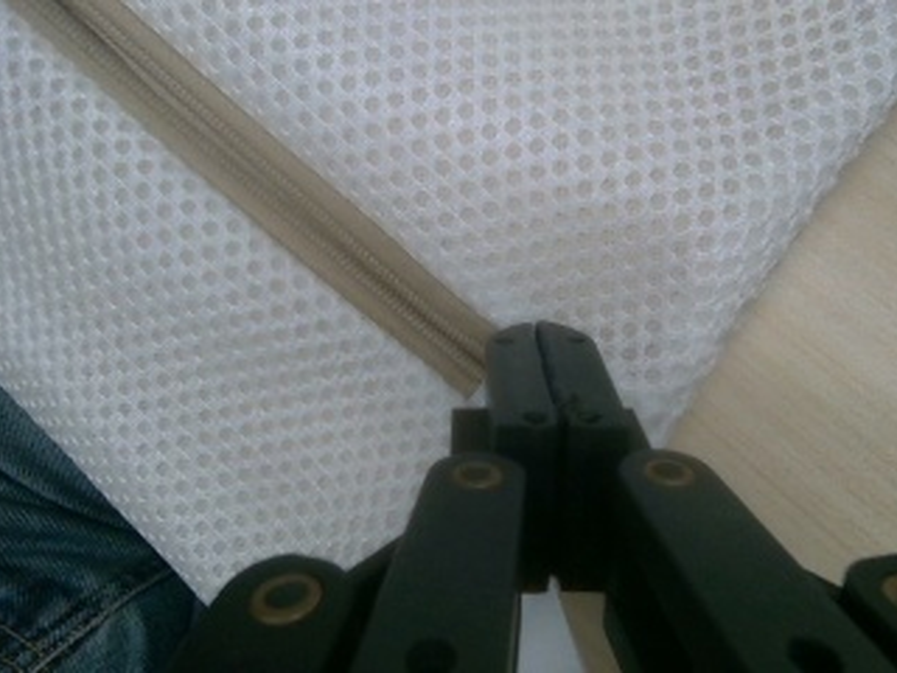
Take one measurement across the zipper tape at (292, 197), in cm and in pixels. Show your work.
Actual size ≈ 1.2 cm
Edge pixels: (235, 202), (283, 147)
Size in pixels = √((283 - 235)² + (202 - 147)²) = 73 px
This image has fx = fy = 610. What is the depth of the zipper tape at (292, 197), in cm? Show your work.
Distance from the camera = focal length × actual size / size in pixels = 610 × 1.2 / 73 = 10.0 cm
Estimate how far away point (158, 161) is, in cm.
10.2
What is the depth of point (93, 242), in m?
0.104
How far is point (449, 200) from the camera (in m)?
0.095
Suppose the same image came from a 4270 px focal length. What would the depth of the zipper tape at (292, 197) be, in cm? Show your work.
Distance from the camera = focal length × actual size / size in pixels = 4270 × 1.2 / 73 = 70.2 cm
